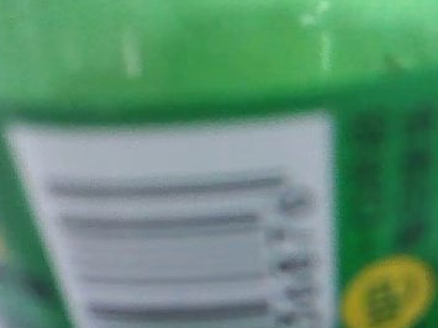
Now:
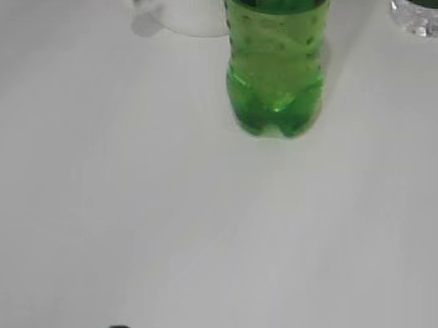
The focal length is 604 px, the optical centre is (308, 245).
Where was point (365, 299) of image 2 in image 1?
out of view
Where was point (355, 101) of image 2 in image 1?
out of view
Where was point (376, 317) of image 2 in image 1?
out of view
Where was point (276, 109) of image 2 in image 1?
out of view
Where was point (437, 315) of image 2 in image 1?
out of view
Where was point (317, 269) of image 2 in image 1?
out of view
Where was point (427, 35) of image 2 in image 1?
out of view
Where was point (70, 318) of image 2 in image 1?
out of view
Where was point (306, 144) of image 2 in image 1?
out of view
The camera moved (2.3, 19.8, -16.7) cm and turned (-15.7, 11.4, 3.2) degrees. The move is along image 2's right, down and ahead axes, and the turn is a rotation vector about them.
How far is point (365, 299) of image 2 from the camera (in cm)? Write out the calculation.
Same point in image 1: out of view, so can't triangulate
Estimated depth ≈ 31.2 cm
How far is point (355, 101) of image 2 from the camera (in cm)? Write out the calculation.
Same point in image 1: out of view, so can't triangulate
Estimated depth ≈ 39.2 cm
